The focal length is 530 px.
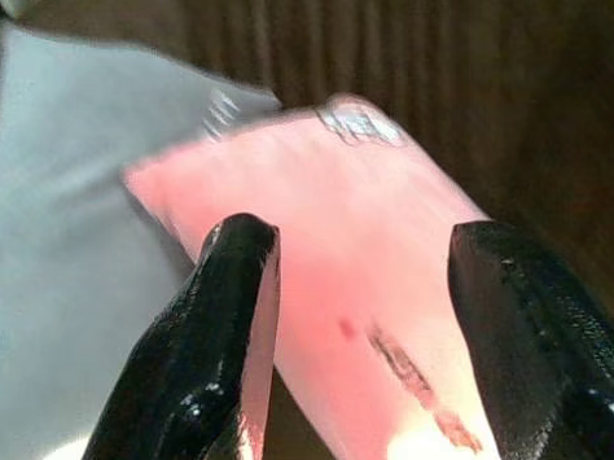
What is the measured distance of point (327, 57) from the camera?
55.9cm

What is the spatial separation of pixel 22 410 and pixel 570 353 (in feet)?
1.301

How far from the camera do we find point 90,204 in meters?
0.405

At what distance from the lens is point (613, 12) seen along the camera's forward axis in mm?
411

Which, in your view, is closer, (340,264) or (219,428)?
(219,428)

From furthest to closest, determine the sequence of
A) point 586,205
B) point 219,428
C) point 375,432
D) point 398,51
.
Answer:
point 398,51 → point 586,205 → point 375,432 → point 219,428

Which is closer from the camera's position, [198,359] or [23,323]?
[198,359]

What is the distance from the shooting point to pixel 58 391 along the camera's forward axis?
0.374 meters

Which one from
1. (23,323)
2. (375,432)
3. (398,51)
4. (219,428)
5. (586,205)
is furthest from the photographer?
(398,51)

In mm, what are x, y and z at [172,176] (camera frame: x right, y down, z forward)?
(-108, -43, 427)

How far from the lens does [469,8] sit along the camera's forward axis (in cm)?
48.6

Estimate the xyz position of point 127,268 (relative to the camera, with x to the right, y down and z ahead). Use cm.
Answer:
(-13.6, 2.9, 40.5)

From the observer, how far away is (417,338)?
13.18 inches

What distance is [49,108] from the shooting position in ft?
1.383

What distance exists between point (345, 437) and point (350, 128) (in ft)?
0.817

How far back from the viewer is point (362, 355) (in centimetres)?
34.1

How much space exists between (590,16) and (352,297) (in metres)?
0.314

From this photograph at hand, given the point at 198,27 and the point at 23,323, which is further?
the point at 198,27

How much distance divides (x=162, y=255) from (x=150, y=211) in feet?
0.118

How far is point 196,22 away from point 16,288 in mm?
347

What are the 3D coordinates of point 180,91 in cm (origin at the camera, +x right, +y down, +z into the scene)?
(-10.7, -11.7, 44.3)

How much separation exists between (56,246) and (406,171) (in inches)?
10.70

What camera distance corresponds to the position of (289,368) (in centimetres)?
37.9
